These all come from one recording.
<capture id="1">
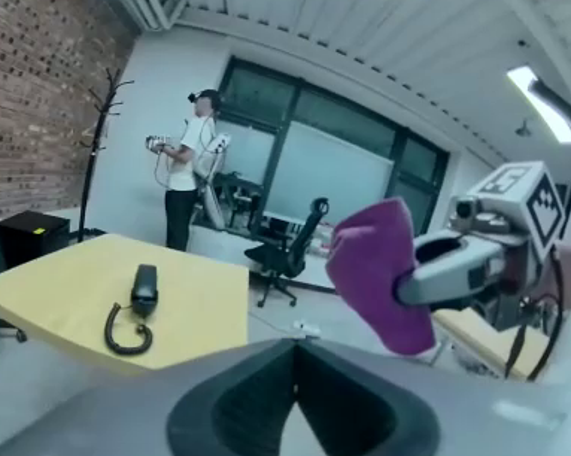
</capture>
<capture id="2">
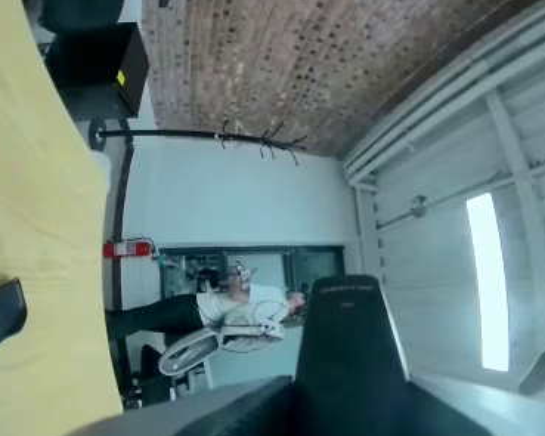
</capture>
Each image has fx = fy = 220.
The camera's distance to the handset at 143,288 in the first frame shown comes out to 0.42 m.
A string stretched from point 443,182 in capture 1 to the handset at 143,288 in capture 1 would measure 3.96 m.
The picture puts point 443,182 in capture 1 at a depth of 3.09 m.
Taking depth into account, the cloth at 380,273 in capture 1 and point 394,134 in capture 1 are 3.49 m apart.
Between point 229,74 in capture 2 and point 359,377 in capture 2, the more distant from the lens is point 229,74 in capture 2.
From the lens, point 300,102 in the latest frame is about 2.11 m away.
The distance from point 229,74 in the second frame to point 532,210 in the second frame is 2.45 m.
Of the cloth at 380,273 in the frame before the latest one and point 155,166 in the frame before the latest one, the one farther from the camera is point 155,166 in the frame before the latest one.
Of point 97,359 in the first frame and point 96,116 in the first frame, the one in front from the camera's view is point 97,359 in the first frame.
